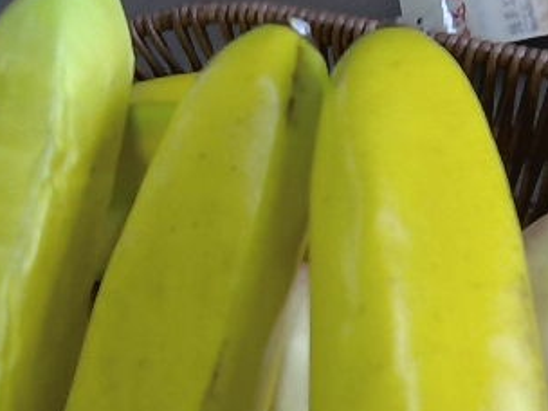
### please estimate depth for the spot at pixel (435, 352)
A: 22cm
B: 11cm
B: 11cm

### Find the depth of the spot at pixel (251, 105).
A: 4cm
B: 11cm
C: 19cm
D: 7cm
C: 19cm

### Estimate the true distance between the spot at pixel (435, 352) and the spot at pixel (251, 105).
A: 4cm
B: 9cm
B: 9cm

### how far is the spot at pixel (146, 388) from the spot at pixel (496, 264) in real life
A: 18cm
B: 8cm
B: 8cm

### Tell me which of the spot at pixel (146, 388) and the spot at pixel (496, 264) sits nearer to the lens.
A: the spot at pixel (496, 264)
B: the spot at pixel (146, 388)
A: the spot at pixel (496, 264)

